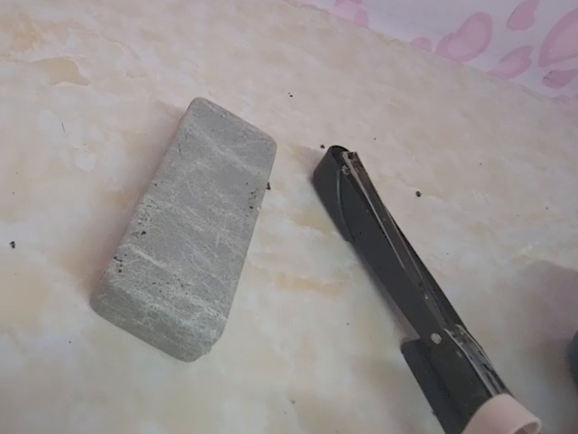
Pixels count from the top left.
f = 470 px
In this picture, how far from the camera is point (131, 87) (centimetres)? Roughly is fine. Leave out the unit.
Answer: 35
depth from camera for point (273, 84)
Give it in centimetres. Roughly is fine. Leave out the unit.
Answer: 44
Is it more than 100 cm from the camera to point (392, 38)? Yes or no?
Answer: No
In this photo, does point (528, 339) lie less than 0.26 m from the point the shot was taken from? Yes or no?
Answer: No
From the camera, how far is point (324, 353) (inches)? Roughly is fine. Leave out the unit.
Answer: 12
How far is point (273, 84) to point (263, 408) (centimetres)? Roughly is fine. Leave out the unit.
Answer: 28
